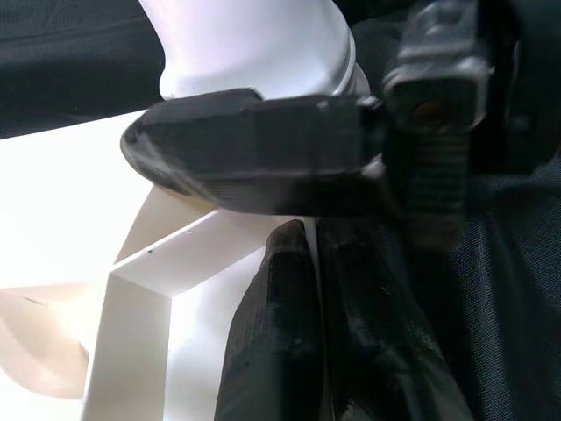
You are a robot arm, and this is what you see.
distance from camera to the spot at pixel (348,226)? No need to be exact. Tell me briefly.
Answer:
3 inches or so.
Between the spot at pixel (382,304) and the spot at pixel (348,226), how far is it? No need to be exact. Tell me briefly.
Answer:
Somewhere around 1 inch.
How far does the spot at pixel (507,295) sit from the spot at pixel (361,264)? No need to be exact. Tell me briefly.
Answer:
Around 3 inches, point to point.
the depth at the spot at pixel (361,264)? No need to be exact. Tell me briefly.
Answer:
Looks like 3 inches.
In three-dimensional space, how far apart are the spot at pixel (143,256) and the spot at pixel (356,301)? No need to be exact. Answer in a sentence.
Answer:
It's about 3 inches.
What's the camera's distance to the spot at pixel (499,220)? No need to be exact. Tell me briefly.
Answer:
4 inches or so.
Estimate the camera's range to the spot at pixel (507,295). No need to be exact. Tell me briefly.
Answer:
Around 4 inches.
